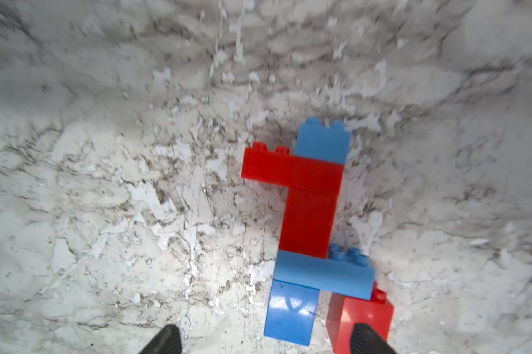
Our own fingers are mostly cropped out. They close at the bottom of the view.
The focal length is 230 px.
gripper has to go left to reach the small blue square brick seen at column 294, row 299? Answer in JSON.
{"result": false}
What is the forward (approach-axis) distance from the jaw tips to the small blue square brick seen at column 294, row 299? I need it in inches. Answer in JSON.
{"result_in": 1.5}
